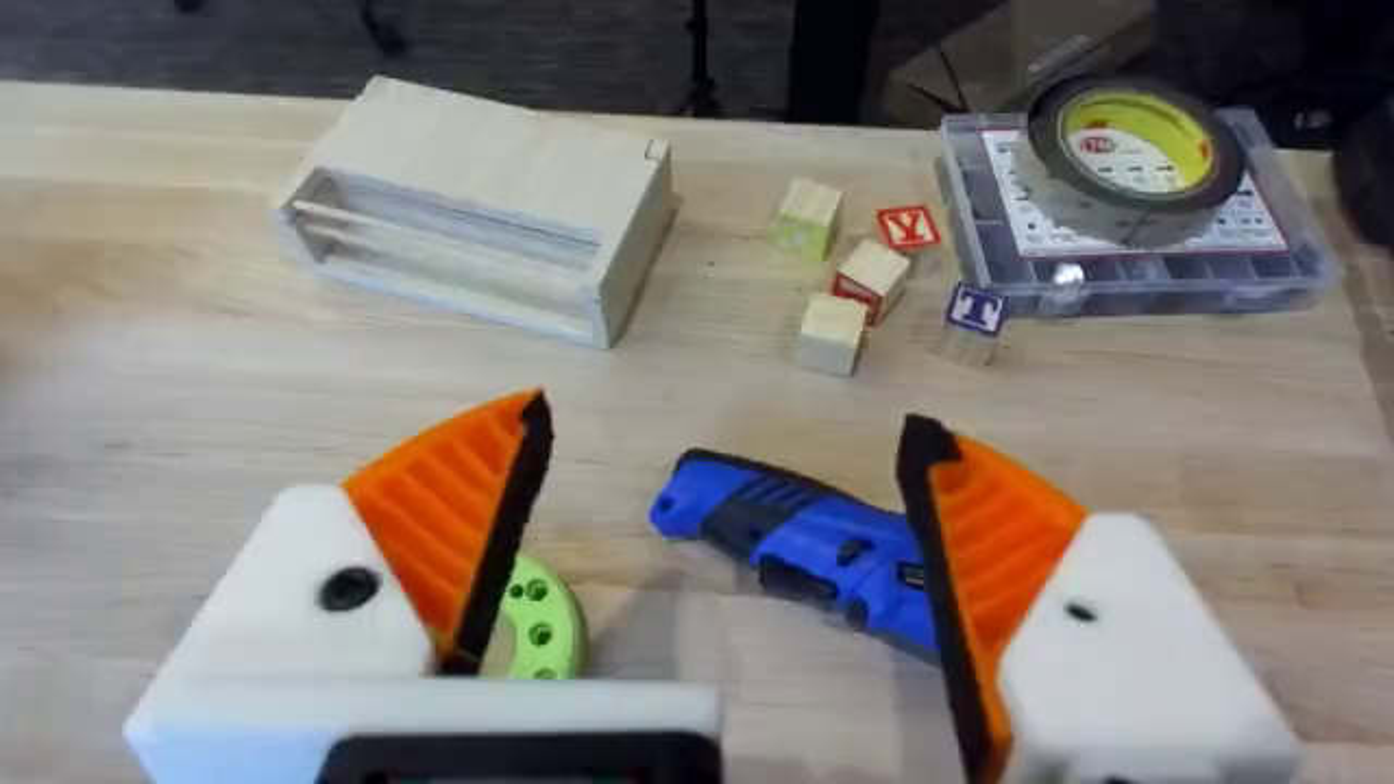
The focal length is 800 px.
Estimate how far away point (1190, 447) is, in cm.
40.4
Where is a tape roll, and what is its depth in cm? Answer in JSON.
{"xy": [1129, 160], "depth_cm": 45.5}
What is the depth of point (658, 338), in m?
0.436
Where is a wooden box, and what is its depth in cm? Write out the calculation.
Position in the image: (467, 203)
Endpoints: (306, 161), (656, 251)
Span in the image = √((656 − 306)² + (251 − 161)²) = 361 px
Actual span ≈ 19.3 cm
Depth = focal length × actual span ÷ span in the image = 800 × 19.3 ÷ 361 = 42.8 cm
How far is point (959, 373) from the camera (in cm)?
42.6
